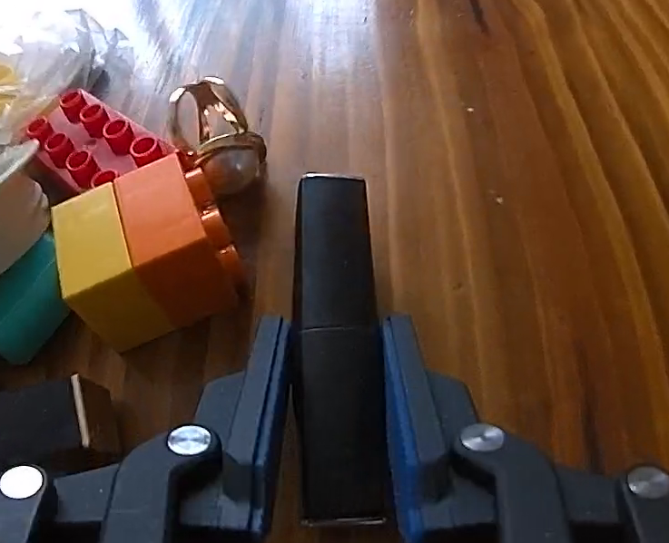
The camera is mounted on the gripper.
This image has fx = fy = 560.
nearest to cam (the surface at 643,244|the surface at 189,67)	The surface at 643,244.
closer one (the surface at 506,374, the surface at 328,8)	The surface at 506,374.
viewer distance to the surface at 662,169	155 millimeters.
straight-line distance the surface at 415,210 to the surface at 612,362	70 millimeters.
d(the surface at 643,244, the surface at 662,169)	32 millimeters.
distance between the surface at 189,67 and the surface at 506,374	168 millimeters.
